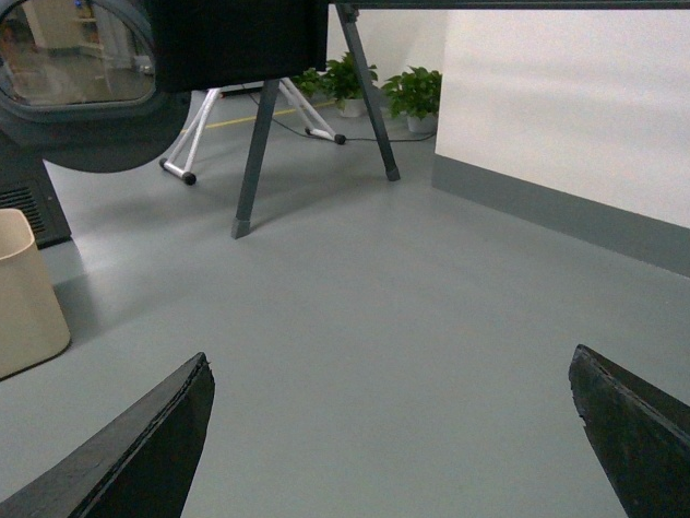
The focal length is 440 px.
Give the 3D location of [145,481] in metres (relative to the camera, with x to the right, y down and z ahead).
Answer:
(-0.034, 0.037, 0.072)

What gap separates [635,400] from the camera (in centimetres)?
7.8

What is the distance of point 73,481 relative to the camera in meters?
0.06

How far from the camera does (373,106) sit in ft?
4.85

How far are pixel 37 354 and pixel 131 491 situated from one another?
992mm

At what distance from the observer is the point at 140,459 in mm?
70

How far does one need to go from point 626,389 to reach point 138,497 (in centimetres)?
8.8

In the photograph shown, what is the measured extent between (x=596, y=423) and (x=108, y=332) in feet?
3.32

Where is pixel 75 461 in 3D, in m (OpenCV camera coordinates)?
(-0.042, 0.031, 0.067)

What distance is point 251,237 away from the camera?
4.055 ft

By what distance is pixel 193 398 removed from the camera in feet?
0.29

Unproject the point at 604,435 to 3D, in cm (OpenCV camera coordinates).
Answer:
(5.2, 3.5, 8.6)

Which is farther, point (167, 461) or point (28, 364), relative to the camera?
point (28, 364)

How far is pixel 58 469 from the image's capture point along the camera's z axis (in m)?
0.07

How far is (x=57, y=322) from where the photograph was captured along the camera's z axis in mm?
881

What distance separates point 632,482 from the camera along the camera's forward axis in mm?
80

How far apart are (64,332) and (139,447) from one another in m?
1.00
